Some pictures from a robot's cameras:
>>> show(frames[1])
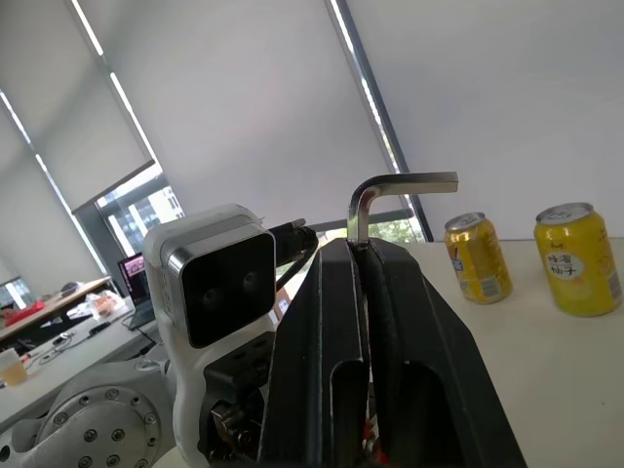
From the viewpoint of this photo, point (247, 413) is 140 mm away.
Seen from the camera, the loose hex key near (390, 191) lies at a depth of 101 mm.
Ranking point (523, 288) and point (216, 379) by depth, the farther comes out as point (523, 288).
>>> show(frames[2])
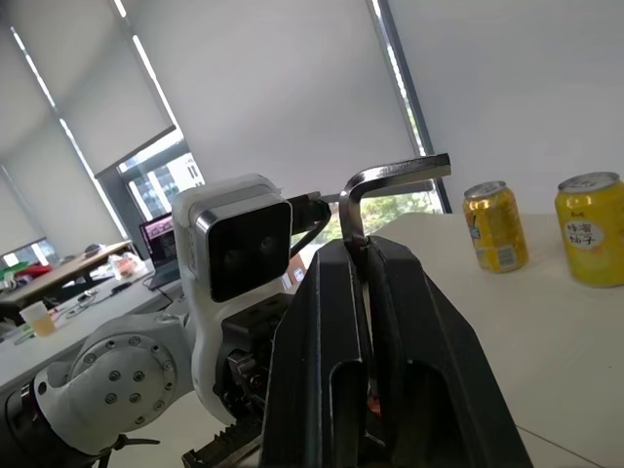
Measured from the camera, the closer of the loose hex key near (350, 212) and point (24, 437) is the loose hex key near (350, 212).
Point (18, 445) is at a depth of 198 mm.
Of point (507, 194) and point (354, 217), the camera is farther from point (507, 194).
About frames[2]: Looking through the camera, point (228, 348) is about 168 mm away.
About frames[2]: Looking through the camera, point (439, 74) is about 879 mm away.
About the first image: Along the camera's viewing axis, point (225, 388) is 145 mm out.
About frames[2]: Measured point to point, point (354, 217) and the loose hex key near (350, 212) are 2 mm apart.
